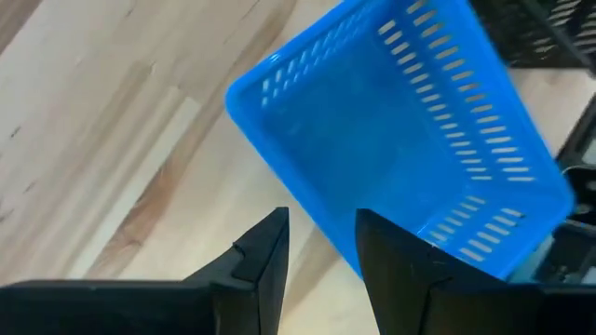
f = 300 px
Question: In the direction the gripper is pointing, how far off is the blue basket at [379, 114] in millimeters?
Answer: Looks like 101 millimetres.

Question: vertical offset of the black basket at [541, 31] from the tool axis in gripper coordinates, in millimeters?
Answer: The TCP, moving up or down in the gripper's own frame to center on the black basket at [541, 31], needs to go 74 millimetres up.

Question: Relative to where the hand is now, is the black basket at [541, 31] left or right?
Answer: Right, judging by the image.

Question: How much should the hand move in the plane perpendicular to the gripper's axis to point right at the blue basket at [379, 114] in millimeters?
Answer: Go 41 millimetres to the right and 22 millimetres up.

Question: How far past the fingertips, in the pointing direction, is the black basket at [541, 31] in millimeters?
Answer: About 109 millimetres along the axis.

